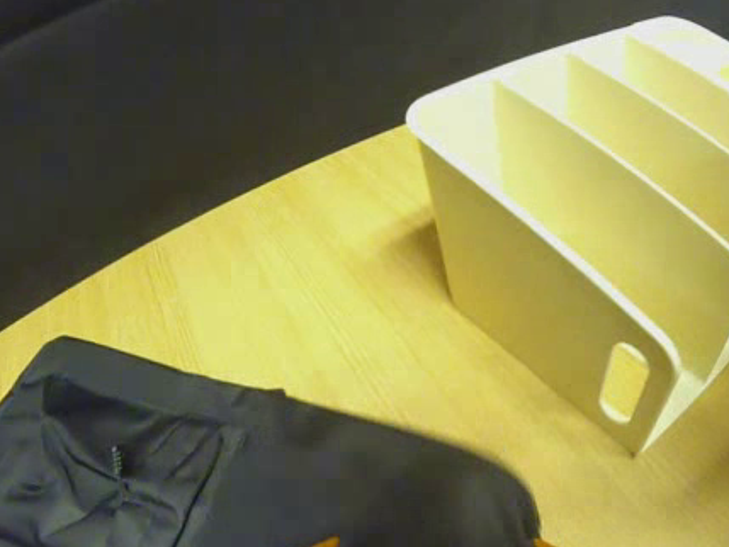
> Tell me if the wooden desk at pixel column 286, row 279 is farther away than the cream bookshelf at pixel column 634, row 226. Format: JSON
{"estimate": true}
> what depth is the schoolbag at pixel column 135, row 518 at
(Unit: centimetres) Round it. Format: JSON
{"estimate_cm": 29}
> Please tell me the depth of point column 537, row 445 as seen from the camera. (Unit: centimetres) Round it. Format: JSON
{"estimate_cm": 34}
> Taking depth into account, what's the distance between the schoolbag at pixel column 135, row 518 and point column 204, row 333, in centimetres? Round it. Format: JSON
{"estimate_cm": 24}
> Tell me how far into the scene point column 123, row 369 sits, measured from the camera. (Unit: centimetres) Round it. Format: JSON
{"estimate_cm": 38}
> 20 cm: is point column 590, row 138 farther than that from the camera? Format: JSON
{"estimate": true}
